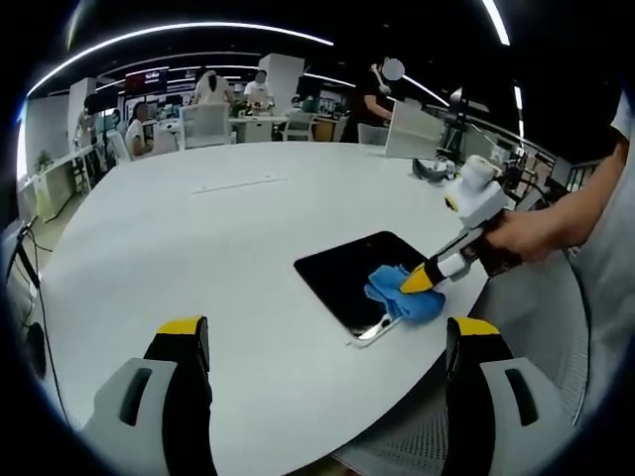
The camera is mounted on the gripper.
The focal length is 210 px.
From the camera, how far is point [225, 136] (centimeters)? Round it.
154

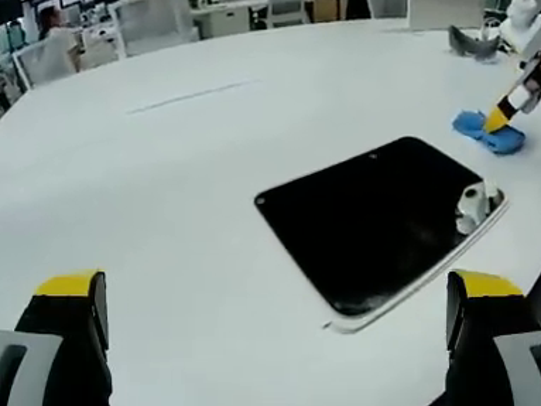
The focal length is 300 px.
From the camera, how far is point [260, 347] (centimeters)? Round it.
19

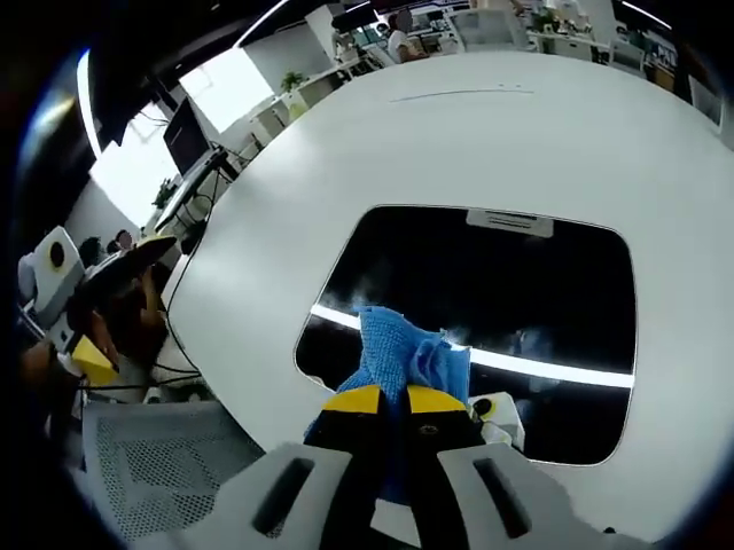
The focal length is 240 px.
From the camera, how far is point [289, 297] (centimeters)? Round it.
21

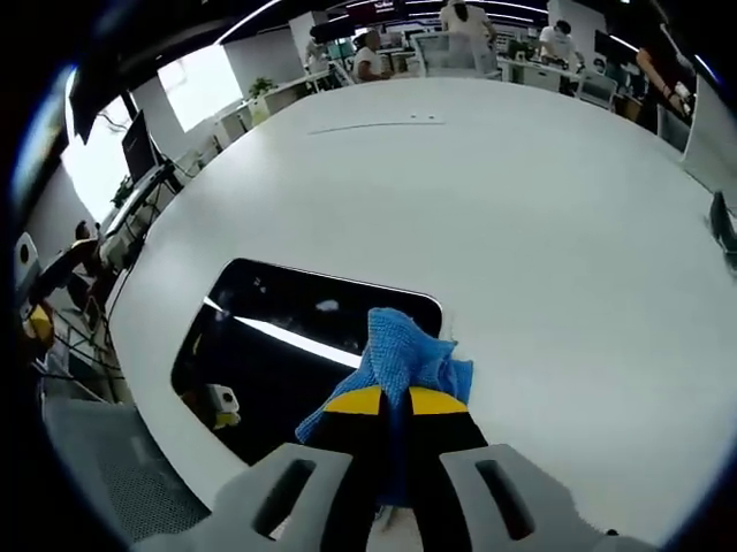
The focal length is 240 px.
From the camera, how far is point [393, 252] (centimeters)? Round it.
19

